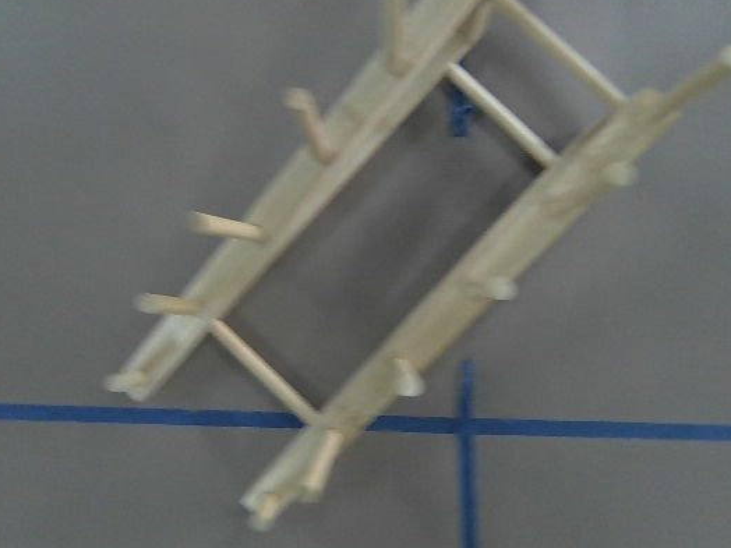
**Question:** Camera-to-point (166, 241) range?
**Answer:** 398 mm

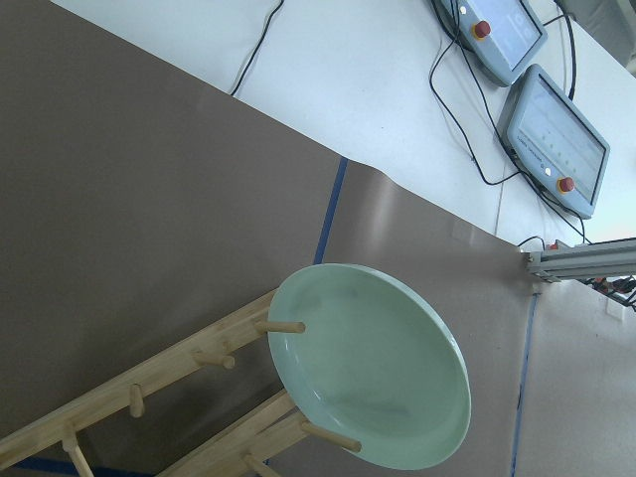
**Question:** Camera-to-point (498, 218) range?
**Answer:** 892 mm

